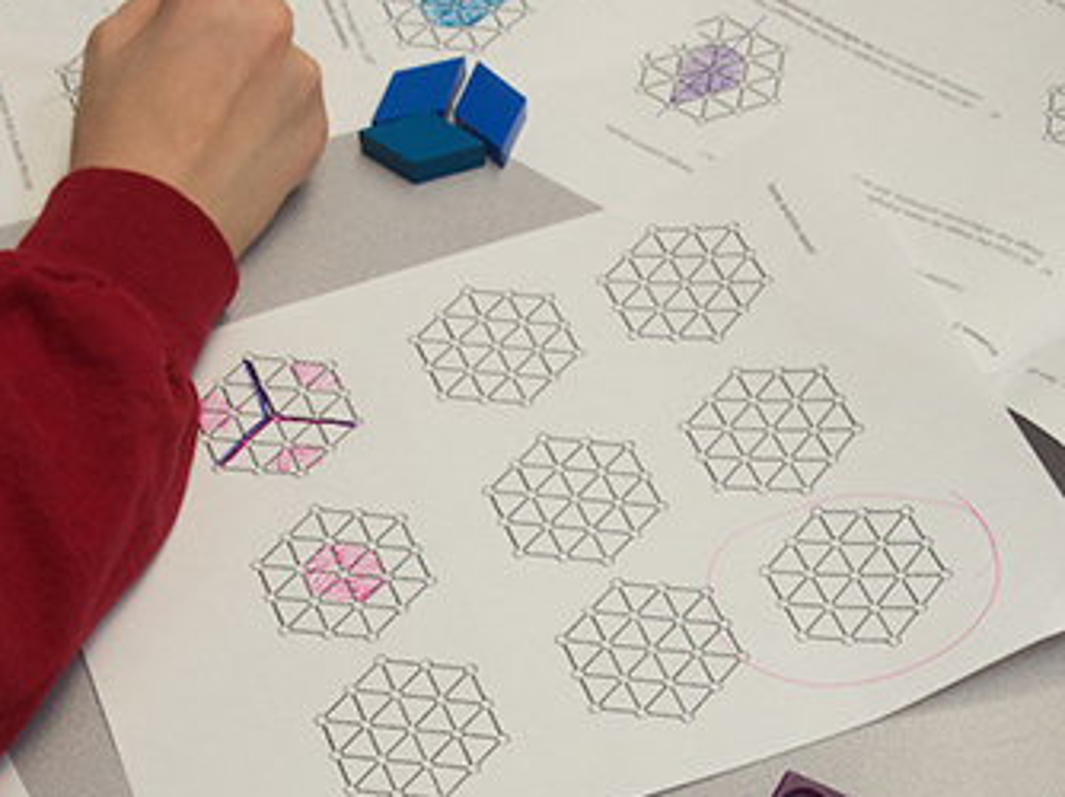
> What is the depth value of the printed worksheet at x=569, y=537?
About 78.9 cm from the camera.
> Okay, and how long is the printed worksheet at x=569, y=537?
Somewhere around 25.8 cm.
